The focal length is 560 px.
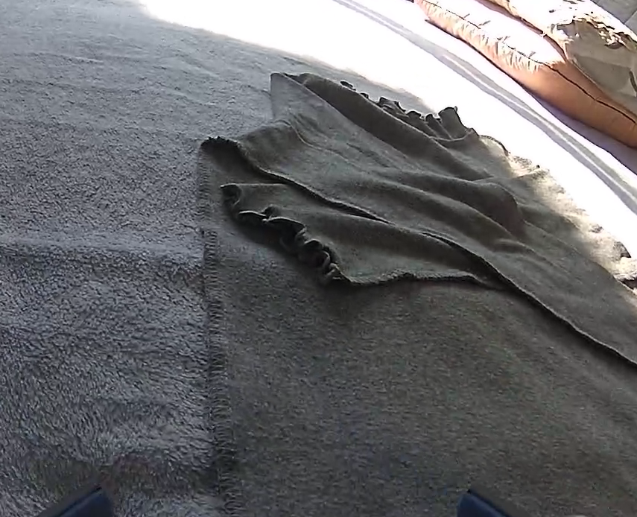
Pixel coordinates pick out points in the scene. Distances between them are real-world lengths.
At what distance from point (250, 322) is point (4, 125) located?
0.637ft

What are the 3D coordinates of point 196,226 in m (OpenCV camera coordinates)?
(-0.058, -0.016, 0.260)

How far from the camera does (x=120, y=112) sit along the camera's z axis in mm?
328

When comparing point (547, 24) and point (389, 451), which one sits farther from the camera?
point (547, 24)

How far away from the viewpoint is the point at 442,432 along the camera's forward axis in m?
0.20

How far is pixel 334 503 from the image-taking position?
0.507 ft

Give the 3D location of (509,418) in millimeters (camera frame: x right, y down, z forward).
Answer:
(81, 64, 215)

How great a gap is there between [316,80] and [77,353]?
35.0cm

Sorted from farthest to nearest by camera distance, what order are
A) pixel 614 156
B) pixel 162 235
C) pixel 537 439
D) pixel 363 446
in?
pixel 614 156 → pixel 162 235 → pixel 537 439 → pixel 363 446

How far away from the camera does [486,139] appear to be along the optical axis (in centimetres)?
54.1

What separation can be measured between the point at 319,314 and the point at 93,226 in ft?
0.35

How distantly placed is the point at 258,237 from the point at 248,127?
14.5 cm

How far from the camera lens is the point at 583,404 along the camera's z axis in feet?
0.81

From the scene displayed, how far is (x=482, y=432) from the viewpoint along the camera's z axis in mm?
203

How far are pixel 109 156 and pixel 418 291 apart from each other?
17.6 cm

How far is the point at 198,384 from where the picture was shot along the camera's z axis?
178 millimetres

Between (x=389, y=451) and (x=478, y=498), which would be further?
(x=389, y=451)

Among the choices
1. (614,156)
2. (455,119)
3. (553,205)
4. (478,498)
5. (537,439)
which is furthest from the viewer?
(614,156)

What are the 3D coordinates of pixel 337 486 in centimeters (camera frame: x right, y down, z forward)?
(0.7, 7.0, 16.1)

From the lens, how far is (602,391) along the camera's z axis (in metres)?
0.26

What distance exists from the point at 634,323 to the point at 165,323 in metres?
0.31

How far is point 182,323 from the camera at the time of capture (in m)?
0.20
